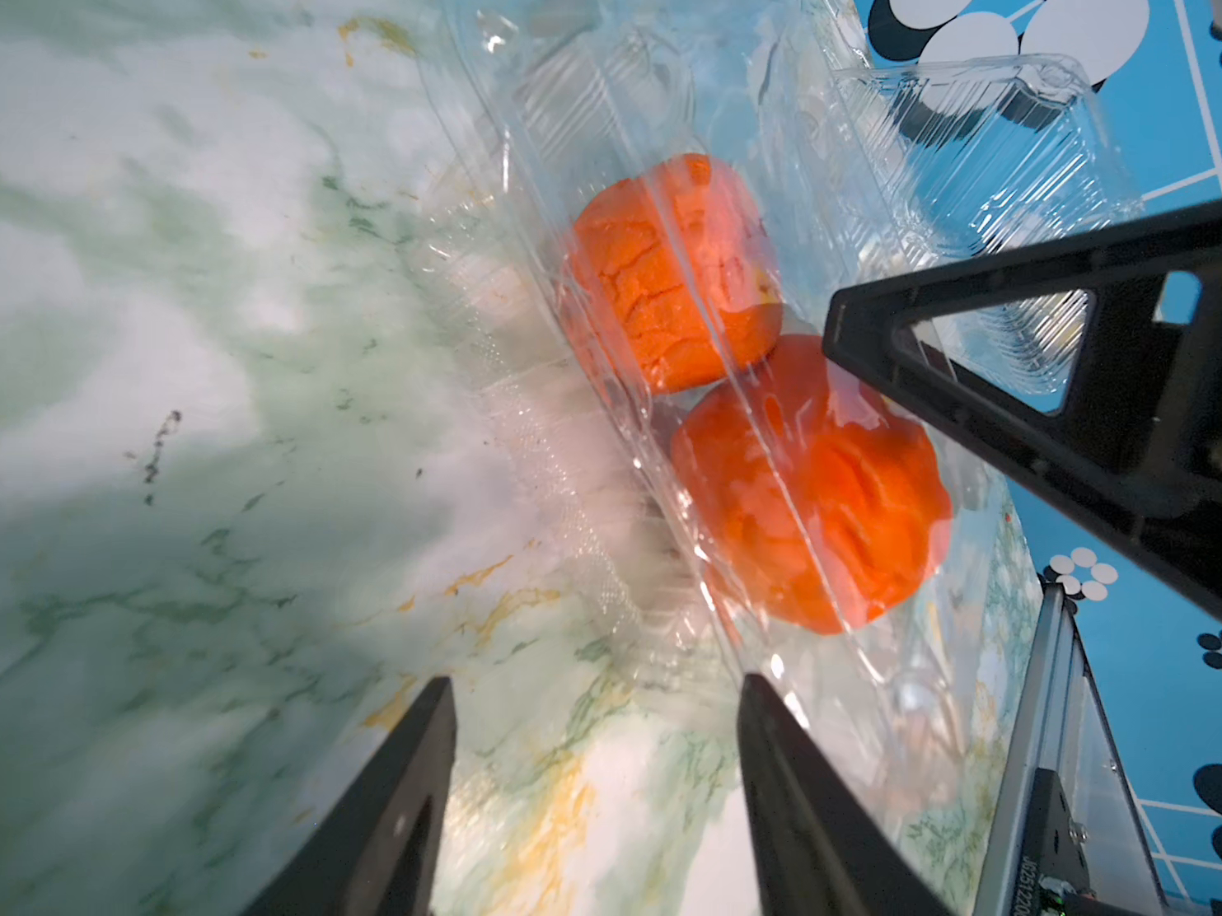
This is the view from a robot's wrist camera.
Looking at the orange at (623, 259), how wide is it?
4.9 cm.
